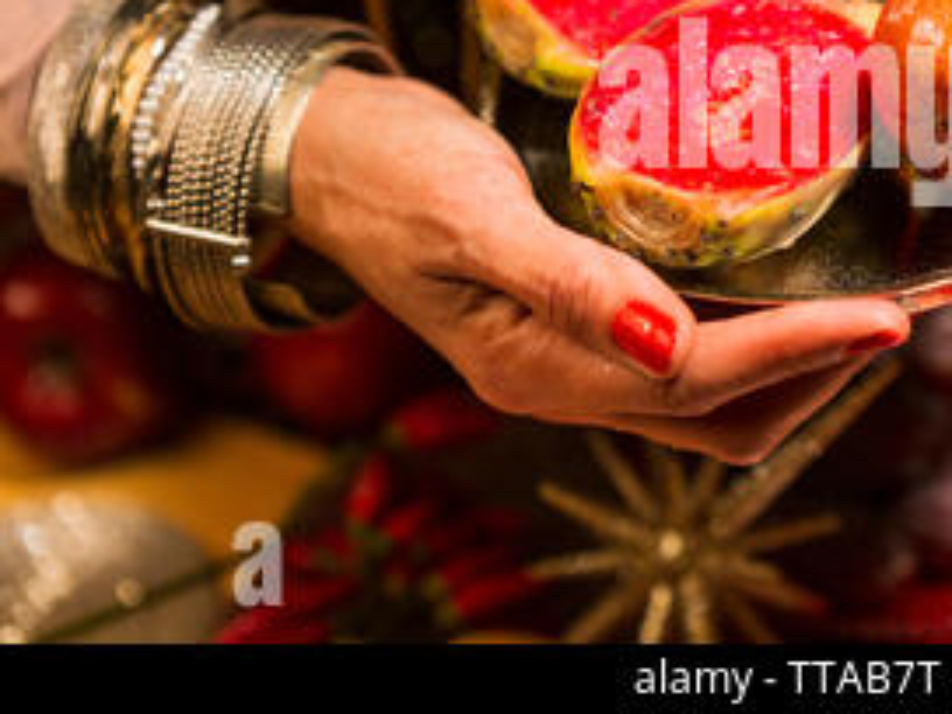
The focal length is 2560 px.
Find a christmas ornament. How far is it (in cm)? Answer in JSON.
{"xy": [698, 537], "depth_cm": 65.3}
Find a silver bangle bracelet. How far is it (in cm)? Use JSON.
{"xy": [180, 138], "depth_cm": 58.7}
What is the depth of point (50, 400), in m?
0.713
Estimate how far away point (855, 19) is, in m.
0.574
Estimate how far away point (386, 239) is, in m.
0.577
